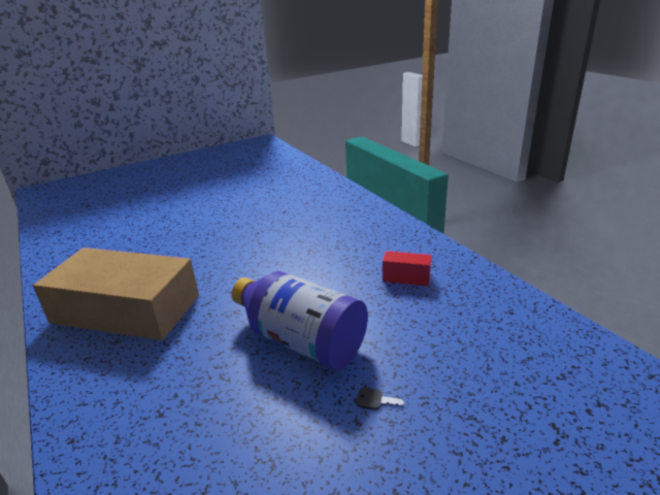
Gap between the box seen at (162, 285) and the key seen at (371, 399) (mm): 223 mm
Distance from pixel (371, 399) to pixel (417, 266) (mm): 192 mm
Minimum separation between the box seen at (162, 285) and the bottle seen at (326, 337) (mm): 66 mm
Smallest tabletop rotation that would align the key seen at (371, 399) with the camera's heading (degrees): 74°
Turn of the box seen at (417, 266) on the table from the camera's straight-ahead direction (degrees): 74°
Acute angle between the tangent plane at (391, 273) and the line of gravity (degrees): 0°
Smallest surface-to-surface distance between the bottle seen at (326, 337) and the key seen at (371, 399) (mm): 29 mm
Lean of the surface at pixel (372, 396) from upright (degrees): 90°
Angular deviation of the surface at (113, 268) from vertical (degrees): 90°
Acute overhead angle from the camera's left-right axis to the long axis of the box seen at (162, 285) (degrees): 15°
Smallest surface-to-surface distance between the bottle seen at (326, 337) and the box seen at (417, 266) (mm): 103 mm
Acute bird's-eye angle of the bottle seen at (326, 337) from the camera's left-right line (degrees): 35°
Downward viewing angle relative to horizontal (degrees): 30°
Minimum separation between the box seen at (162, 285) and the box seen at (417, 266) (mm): 223 mm
